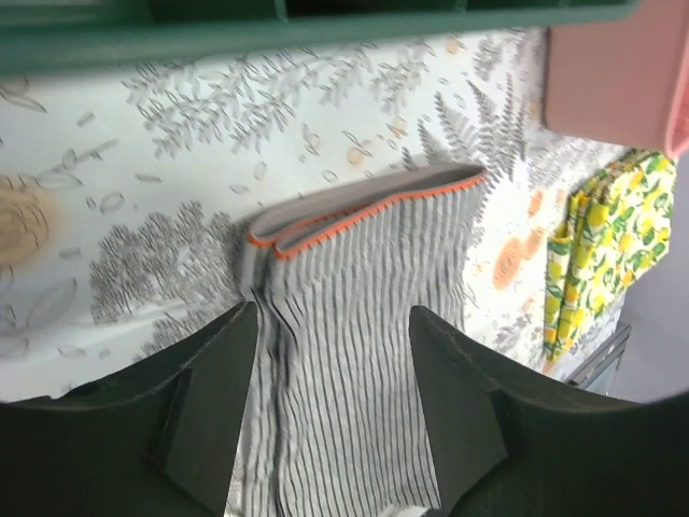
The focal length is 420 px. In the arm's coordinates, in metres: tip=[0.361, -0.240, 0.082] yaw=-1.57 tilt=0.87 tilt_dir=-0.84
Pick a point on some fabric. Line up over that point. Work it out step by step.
Fabric: pixel (614, 237)
Going straight down, the gripper lands at: (273, 282)
Offset right in the image ≈ 0.430 m
Offset up in the image ≈ -0.058 m (measured parallel to the ground, though from here the point appears above the landing spot)
Image right, in the arm's axes = (cos(yaw), sin(yaw)) = (cos(-1.57), sin(-1.57)) = (0.001, -1.000)
Image up, in the arm's axes = (-sin(yaw), cos(yaw)) = (1.000, 0.001)
Move = offset right × image right + offset up × image up = 0.430 × (0.001, -1.000) + (-0.058) × (1.000, 0.001) = (-0.058, -0.430) m
Goal = tip + move = (0.361, -0.240) + (-0.058, -0.430) = (0.303, -0.670) m
Distance to move = √((-0.058)² + (-0.430)²) = 0.434 m
Lined up before the move (within 0.02 m)? 0.434 ≥ 0.02, so no
